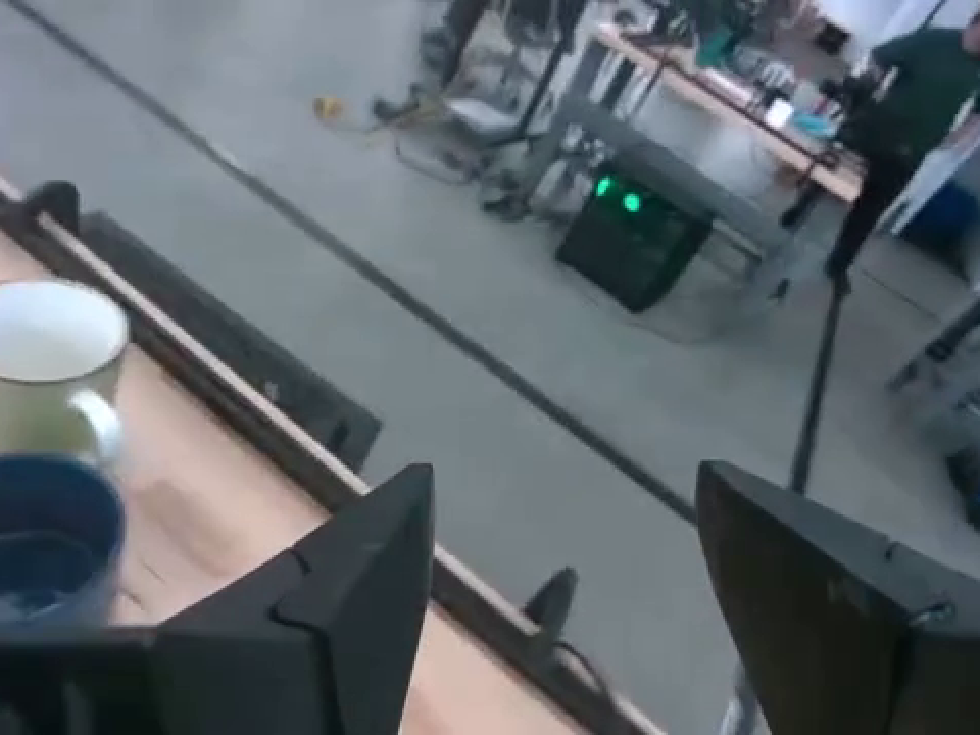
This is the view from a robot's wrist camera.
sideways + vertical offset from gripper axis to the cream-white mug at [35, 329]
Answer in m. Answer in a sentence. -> To center the cream-white mug at [35, 329] on the tool axis, the gripper moves 0.300 m left and 0.063 m down.
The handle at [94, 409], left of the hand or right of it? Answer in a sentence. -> Measured against the claw, the handle at [94, 409] lies left.
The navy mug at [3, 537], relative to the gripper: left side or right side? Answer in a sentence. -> Relative to the gripper, the navy mug at [3, 537] is on the left.
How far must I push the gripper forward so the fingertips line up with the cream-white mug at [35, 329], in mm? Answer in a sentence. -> Counting only the direction the gripper points, the cream-white mug at [35, 329] is ahead of the jaw tips by 294 mm.
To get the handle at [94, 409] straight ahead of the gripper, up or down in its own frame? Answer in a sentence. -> To aim directly at the handle at [94, 409], the end effector must shift, in its own frame, down.
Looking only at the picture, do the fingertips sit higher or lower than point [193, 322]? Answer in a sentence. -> In the picture, the fingertips appear lower than point [193, 322].
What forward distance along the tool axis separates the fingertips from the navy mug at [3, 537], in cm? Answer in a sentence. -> Only counting the approach direction, the navy mug at [3, 537] is forward of the fingertip plane by 24.7 cm.
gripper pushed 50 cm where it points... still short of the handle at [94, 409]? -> Nope
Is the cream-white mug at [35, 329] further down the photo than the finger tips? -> Nope.
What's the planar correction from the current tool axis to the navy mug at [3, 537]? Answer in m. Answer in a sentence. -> To center the navy mug at [3, 537] on the tool axis, the gripper moves 0.319 m left and 0.183 m down.
